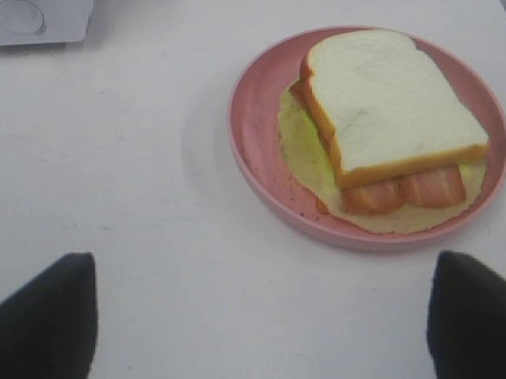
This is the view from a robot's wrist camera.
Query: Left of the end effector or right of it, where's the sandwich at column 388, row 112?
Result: Right.
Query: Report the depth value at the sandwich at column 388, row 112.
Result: 414 mm.
